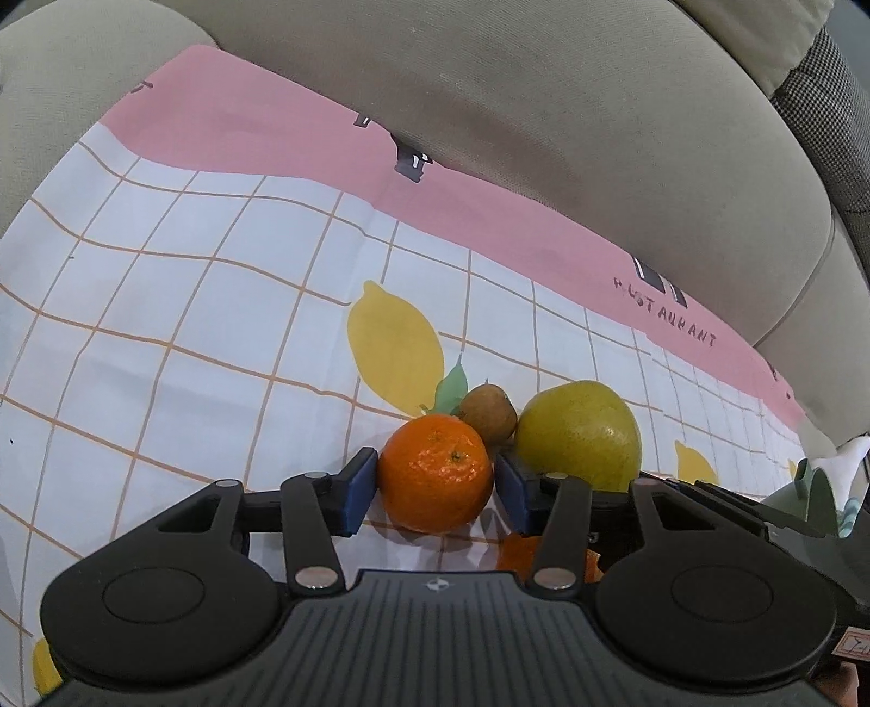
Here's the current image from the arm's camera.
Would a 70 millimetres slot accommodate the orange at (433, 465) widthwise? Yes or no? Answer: yes
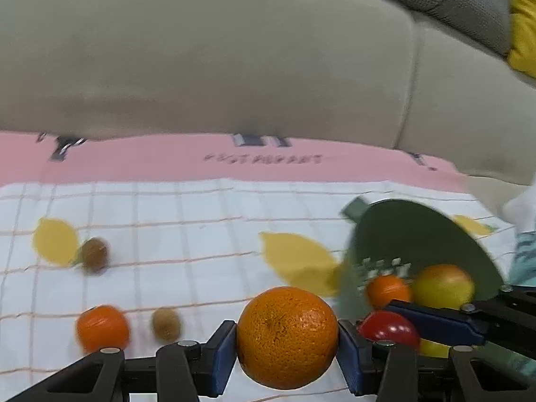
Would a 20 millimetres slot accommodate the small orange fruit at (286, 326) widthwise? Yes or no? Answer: no
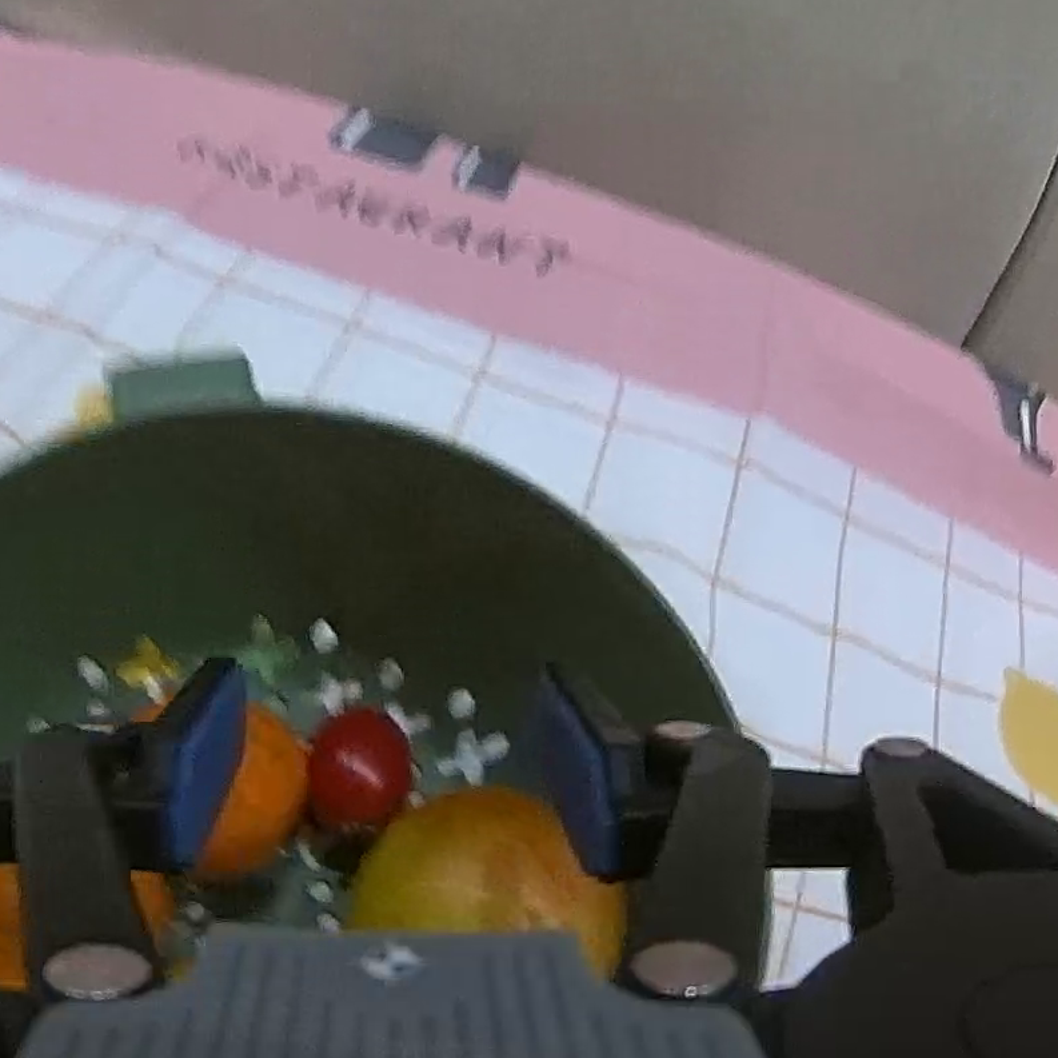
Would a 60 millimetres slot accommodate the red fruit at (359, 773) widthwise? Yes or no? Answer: yes
